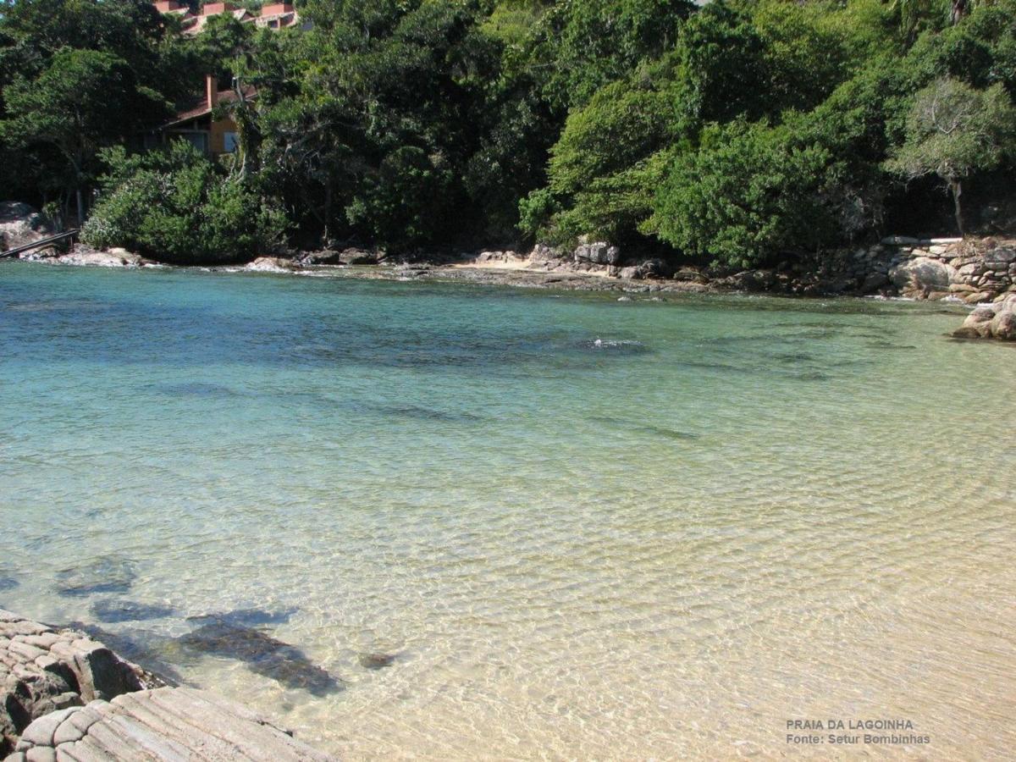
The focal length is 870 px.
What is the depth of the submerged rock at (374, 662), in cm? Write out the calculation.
Edges: (358, 659), (395, 659)
True size ≈ 20.0 cm
Size in pixels = 395 - 358 = 37 px
Distance = focal length × true size / size in pixels = 870 × 20.0 / 37 = 470.3 cm
